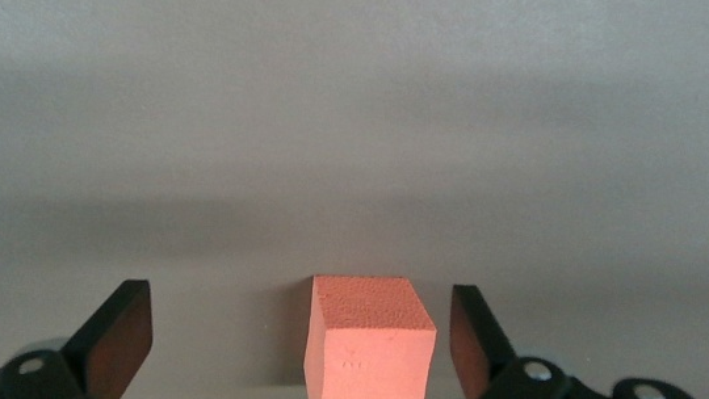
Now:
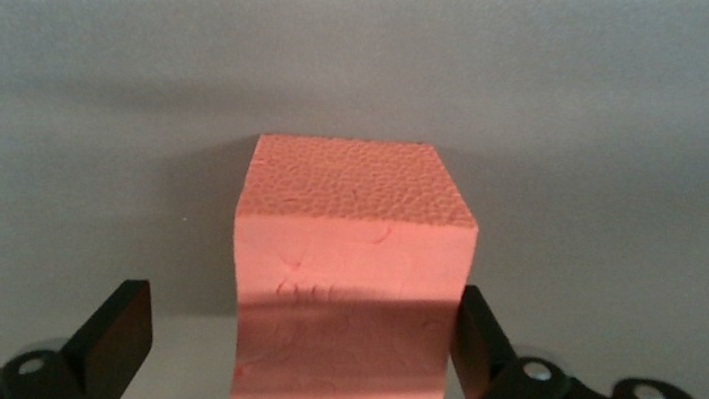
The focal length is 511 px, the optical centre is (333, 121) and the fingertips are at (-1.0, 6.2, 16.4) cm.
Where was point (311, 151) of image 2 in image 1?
[345, 287]
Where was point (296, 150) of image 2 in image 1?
[337, 286]
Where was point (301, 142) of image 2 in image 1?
[337, 280]
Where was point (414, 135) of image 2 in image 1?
[397, 272]
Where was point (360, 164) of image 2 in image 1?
[373, 294]
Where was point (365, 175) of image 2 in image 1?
[377, 301]
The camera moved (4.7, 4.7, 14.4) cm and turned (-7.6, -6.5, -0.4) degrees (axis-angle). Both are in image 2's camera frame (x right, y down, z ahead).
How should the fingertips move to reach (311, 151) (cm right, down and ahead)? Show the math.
Same point in image 1: (345, 287)
Lens distortion: small
With the camera's turn undone = (345, 287) rotated by (7.6, 6.5, 0.4) degrees = (401, 216)
Parallax in x = 401 − 311 = 90 px
Pixels from centre = 401 − 333 = 68 px
Depth = (focal length × move right − pixels from centre × move ahead) / parallax = (511 × 4.7 − 68 × 14.4) / 90 = (2401.7 − 979.2) / 90 = 1422.5 / 90 = 15.8 cm
Right of the camera = (x − centre x) × depth / focal length = (311 − 333) × 15.8 / 511 = -0.7 cm
Down from the camera = (y − centre y) × depth / focal length = (151 − 121) × 15.8 / 511 = 0.9 cm
Offset = (right, down, depth) − fingertips = (-0.7, 0.9, 15.8) − (-1.0, 6.2, 16.4) = (0.3, -5.3, -0.6) cm
Would closing now pinch that exact spot? no
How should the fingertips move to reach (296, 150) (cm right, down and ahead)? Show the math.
Same point in image 1: (337, 286)
Lens distortion: small
With the camera's turn undone = (337, 286) rotated by (7.6, 6.5, 0.4) degrees = (393, 215)
Parallax in x = 393 − 296 = 97 px
Pixels from centre = 393 − 333 = 60 px
Depth = (focal length × move right − pixels from centre × move ahead) / parallax = (511 × 4.7 − 60 × 14.4) / 97 = (2401.7 − 864) / 97 = 1537.7 / 97 = 15.9 cm
Right of the camera = (x − centre x) × depth / focal length = (296 − 333) × 15.9 / 511 = -1.2 cm
Down from the camera = (y − centre y) × depth / focal length = (150 − 121) × 15.9 / 511 = 0.9 cm
Offset = (right, down, depth) − fingertips = (-1.2, 0.9, 15.9) − (-1.0, 6.2, 16.4) = (-0.2, -5.3, -0.5) cm
Would closing now pinch that exact spot? no
